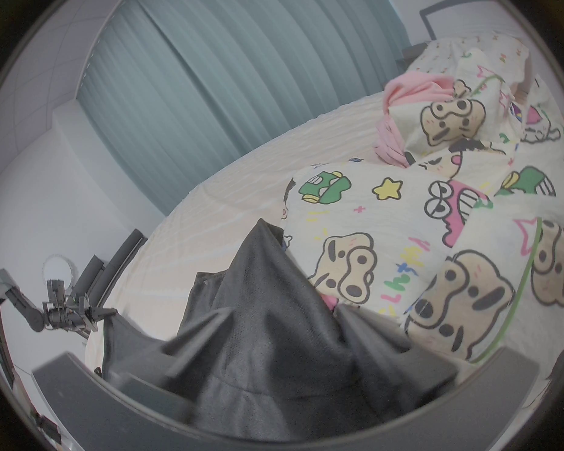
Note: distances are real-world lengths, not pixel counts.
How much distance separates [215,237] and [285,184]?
16.3cm

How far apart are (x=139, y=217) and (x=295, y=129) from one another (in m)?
2.34

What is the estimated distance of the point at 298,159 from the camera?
0.36 meters

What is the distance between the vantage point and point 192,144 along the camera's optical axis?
1.30m

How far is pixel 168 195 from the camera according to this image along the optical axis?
5.961 feet

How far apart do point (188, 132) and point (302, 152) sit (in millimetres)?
1429

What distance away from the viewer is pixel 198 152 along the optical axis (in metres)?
1.36

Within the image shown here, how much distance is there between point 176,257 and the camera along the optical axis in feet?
1.07

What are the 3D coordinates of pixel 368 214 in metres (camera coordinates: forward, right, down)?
(0.091, 0.054, -0.007)

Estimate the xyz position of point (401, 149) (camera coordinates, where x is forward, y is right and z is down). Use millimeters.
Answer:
(115, 109, -70)

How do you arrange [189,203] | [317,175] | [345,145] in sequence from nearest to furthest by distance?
1. [317,175]
2. [345,145]
3. [189,203]

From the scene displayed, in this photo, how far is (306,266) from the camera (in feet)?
0.32

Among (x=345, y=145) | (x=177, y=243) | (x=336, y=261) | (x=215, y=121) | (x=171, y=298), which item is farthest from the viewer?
(x=215, y=121)

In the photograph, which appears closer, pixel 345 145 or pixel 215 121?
pixel 345 145

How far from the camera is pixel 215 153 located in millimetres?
1350

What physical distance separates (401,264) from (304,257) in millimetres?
57

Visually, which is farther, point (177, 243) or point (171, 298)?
point (177, 243)

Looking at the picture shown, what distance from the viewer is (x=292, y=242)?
0.12 metres

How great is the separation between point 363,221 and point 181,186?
6.888ft

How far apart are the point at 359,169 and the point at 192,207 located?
2.293 feet

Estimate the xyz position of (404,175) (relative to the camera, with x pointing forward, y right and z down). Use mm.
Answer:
(89, 83, -34)

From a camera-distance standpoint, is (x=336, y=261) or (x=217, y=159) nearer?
(x=336, y=261)

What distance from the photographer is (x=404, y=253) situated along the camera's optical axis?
63 mm
